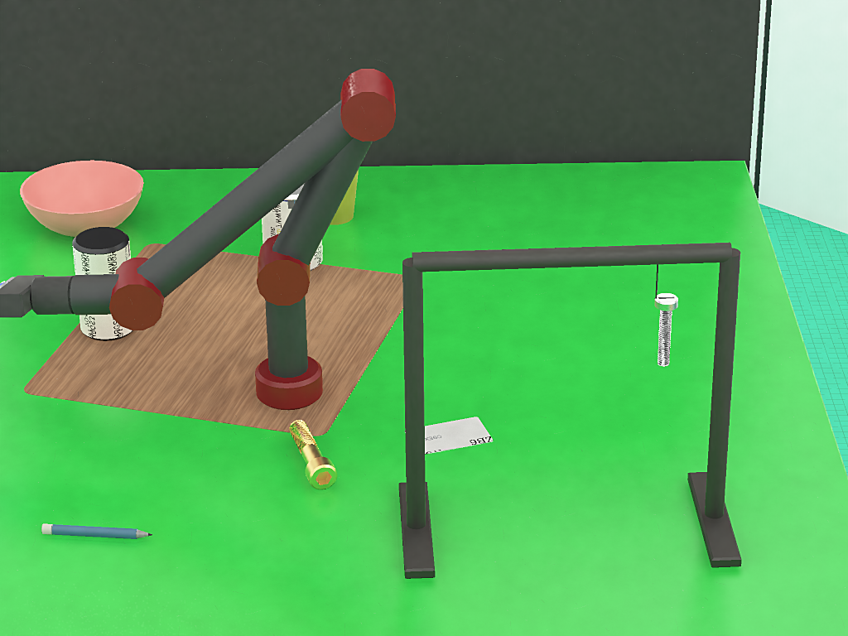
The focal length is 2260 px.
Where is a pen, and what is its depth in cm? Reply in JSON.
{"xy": [93, 531], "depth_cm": 231.1}
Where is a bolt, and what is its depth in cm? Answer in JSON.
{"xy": [666, 309], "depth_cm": 218.8}
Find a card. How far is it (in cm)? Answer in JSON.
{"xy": [455, 435], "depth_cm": 247.9}
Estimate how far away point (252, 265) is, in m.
2.83
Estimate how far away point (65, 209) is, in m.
2.96
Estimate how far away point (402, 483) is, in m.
2.38
